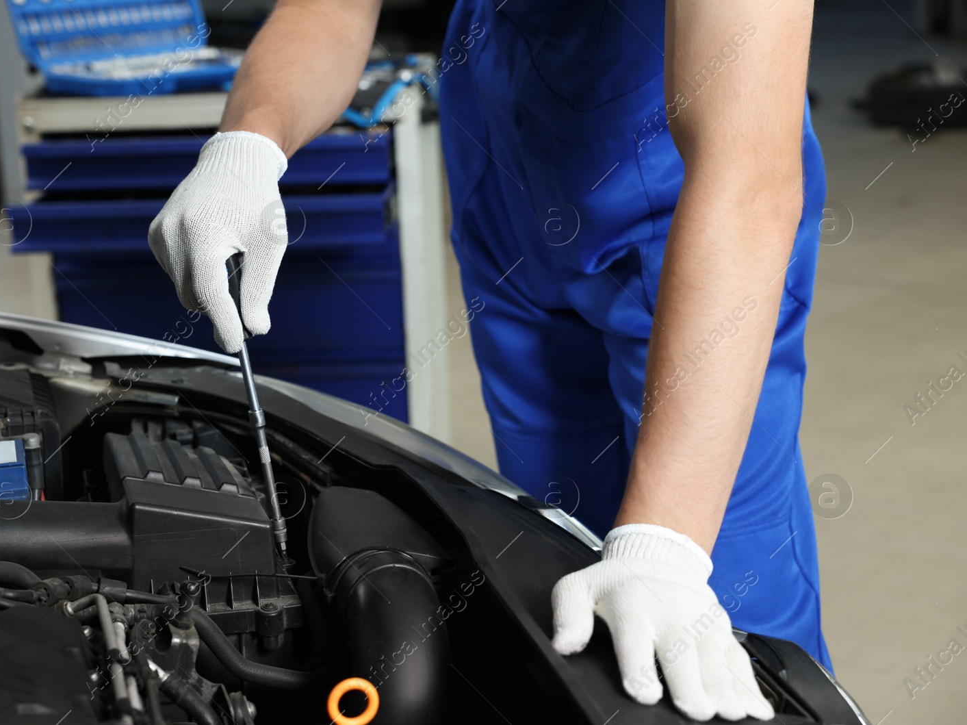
* **max dimension of the tool cabinet drawer at column 137, row 220:** 0.53 metres.
* **true width of the tool chest at column 324, row 261:** 0.66 metres.
* **range to the tool chest at column 324, row 261:** 2.18 metres.
* **depth reading for the tool cabinet drawer at column 137, row 220:** 2.12 metres.
* **the rubber hose at column 247, row 664 distance to camera:** 1.14 metres.
